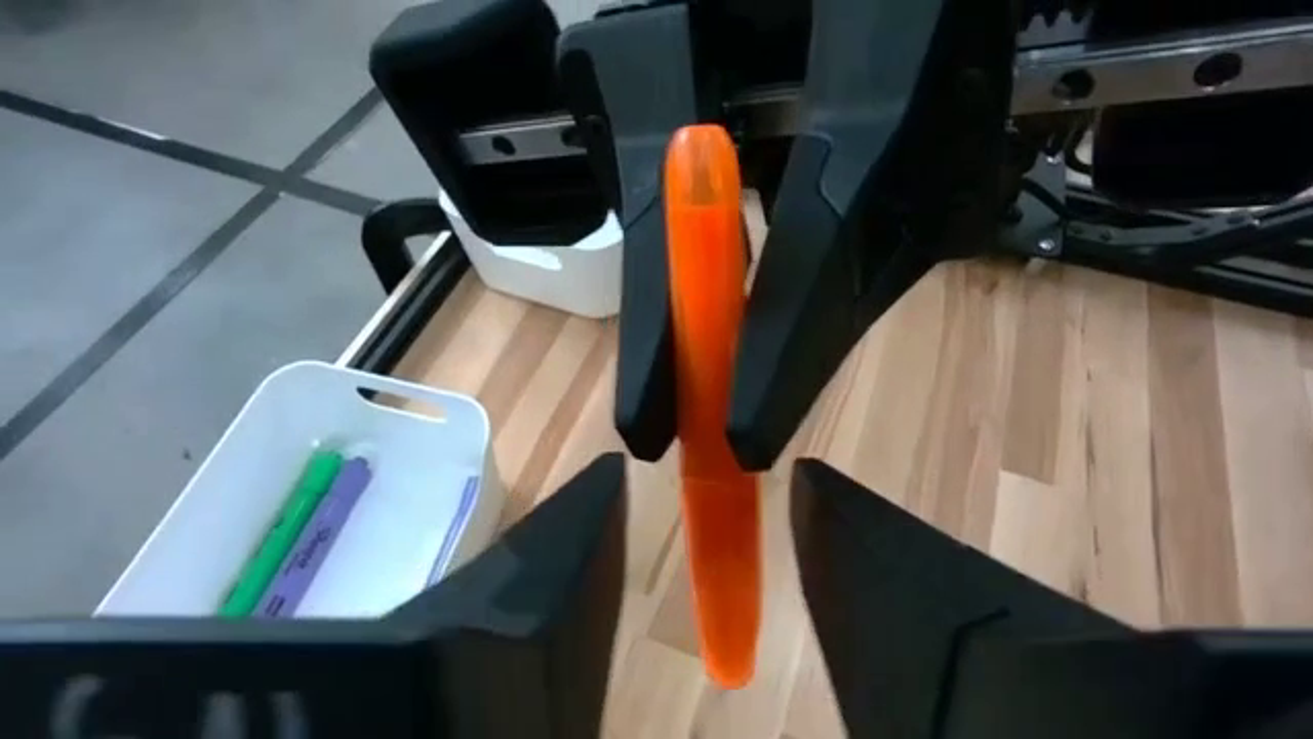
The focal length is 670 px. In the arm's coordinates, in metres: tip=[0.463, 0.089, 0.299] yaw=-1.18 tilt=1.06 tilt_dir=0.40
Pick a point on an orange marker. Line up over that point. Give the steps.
Orange marker: at (706, 391)
Going straight down, the gripper lands at: (722, 490)
Error right in the picture ≈ -0.003 m
Error up in the picture ≈ 0.003 m
Picture right, in the arm's axes = (cos(yaw), sin(yaw)) = (cos(-1.18), sin(-1.18)) = (0.381, -0.925)
Picture up, in the arm's axes = (-sin(yaw), cos(yaw)) = (0.925, 0.381)
Move = error right * picture right + error up * picture up = -0.003 * (0.381, -0.925) + 0.003 * (0.925, 0.381) = (0.002, 0.004) m
Target = tip + move = (0.463, 0.089) + (0.002, 0.004) = (0.465, 0.093) m
Length of the move = sqrt(0.002^2 + 0.004^2) = 0.004 m
Lined up to begin with (within 0.02 m)? 0.004 < 0.02, so yes
